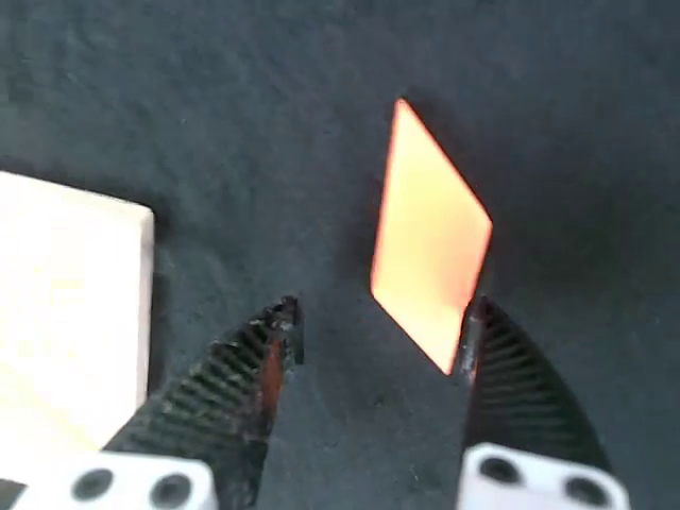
Distance between the spot at (664, 126) and the spot at (615, 65) please
Give it in centimeters. Straight-line distance, the spot at (664, 126) to the spot at (615, 65): 2 cm.
depth from camera for the spot at (664, 126)
Give it in centimeters. The camera is separated from the spot at (664, 126) by 11 cm.
Which lies at a shorter distance from the camera: the spot at (359, 449) or the spot at (422, 295)? Comparing the spot at (359, 449) and the spot at (422, 295), the smaller distance from the camera belongs to the spot at (422, 295).
What's the camera depth reading for the spot at (32, 420) (centimeters)? Along the camera's viewing axis, the spot at (32, 420) is 16 cm out.
How much distance separates the camera from the spot at (611, 408) (centimeters)? From the viewpoint of this photo, the spot at (611, 408) is 15 cm away.
